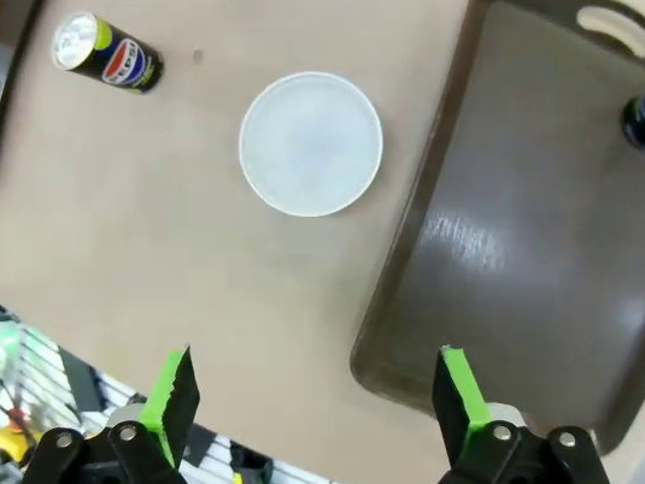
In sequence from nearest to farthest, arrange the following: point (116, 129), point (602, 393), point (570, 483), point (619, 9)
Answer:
point (570, 483) < point (619, 9) < point (602, 393) < point (116, 129)

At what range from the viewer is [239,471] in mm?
529

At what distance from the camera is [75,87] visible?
16.38 inches

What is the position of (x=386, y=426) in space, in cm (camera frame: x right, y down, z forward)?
(6.1, 17.3, 38.4)

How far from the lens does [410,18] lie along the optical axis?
0.350 meters

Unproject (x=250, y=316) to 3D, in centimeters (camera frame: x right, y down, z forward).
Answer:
(-6.7, 6.9, 39.8)

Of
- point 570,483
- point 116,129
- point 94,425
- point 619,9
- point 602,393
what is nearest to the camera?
point 570,483

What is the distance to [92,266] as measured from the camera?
0.427 m

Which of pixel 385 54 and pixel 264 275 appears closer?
pixel 385 54

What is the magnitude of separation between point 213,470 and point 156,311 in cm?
31.5

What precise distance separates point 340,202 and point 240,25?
200mm

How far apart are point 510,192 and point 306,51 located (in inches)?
8.53

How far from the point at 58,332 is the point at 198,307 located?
201mm

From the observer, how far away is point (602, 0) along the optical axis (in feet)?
0.947

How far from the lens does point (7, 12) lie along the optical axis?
0.431m

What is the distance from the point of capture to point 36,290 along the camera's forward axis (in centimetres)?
44.7

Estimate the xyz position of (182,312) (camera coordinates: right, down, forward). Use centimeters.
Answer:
(-13.7, 6.9, 41.1)

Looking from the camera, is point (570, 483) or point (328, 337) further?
point (328, 337)

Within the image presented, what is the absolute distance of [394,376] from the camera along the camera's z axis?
371mm

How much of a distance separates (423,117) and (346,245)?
0.129 metres

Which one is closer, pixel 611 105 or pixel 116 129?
pixel 611 105

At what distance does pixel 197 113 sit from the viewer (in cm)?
39.2

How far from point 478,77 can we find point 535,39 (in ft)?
0.230
